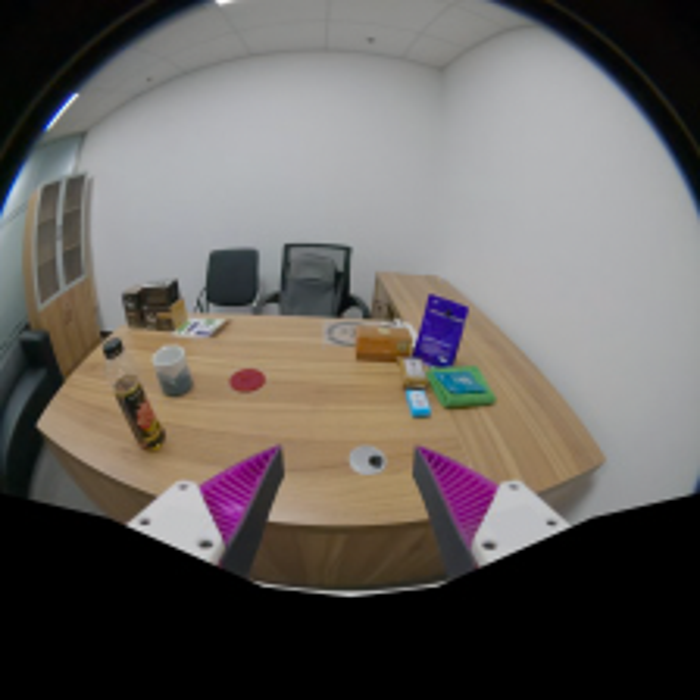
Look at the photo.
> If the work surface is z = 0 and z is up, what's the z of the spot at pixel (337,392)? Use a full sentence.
Measured up from the work surface, the spot at pixel (337,392) is at 0.0 centimeters.
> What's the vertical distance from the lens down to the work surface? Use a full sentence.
The camera is 41.3 centimeters above the work surface.
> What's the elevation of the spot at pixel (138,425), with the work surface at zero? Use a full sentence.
Measured up from the work surface, the spot at pixel (138,425) is at 7.1 centimeters.
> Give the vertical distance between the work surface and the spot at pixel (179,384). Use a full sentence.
The spot at pixel (179,384) is 3.2 centimeters above the work surface.
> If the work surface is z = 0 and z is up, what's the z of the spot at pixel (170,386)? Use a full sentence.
The spot at pixel (170,386) is 3.0 centimeters above the work surface.
